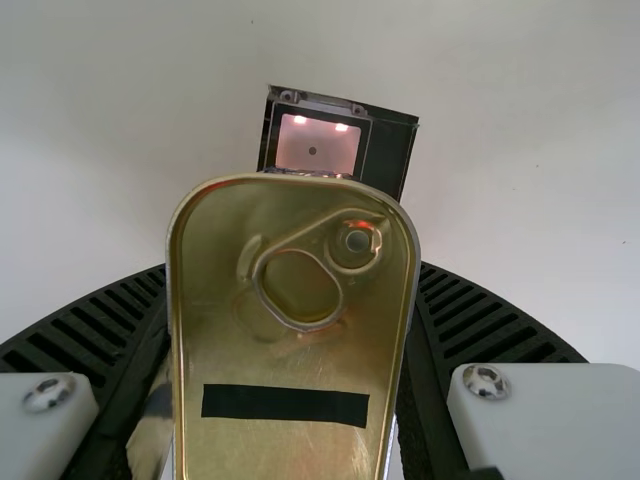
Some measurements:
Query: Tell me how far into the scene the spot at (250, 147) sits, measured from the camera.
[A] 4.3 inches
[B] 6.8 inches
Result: B
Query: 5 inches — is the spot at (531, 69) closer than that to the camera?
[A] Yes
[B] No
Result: B
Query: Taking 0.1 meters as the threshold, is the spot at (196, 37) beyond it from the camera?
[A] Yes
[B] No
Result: A
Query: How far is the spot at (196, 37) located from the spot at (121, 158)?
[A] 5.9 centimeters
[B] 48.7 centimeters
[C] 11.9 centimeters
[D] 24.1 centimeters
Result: A
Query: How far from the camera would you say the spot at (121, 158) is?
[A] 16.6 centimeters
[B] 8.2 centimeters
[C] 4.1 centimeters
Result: A
